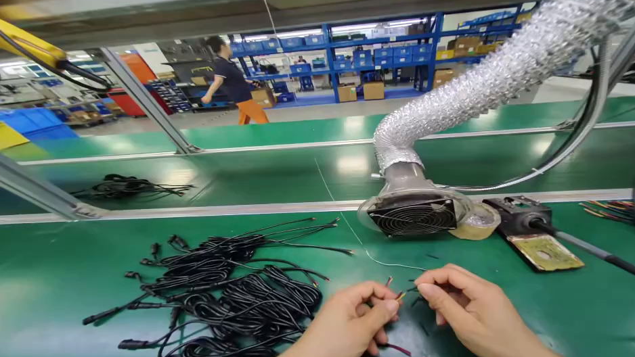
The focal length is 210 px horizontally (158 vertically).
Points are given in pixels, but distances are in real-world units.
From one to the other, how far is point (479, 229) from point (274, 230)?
0.380 m

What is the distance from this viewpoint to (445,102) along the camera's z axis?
0.279m

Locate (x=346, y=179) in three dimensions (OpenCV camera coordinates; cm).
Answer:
(13.4, 0.8, 95.7)

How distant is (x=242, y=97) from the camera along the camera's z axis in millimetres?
2494

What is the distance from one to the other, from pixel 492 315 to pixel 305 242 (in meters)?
0.302

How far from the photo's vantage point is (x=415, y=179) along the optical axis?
1.209 ft

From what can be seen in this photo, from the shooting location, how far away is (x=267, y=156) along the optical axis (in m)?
0.863

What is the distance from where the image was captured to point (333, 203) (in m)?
0.502

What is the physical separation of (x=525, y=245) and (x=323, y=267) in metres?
0.339

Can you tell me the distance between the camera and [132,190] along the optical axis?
0.762m

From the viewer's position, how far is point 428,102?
0.300 meters

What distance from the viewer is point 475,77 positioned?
0.797ft

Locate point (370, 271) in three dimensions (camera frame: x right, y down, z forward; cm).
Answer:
(8.6, 20.0, 33.6)

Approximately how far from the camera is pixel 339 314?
222mm

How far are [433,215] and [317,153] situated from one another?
652 millimetres

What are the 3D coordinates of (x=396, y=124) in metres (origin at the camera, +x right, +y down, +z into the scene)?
(0.140, -0.127, 0.359)
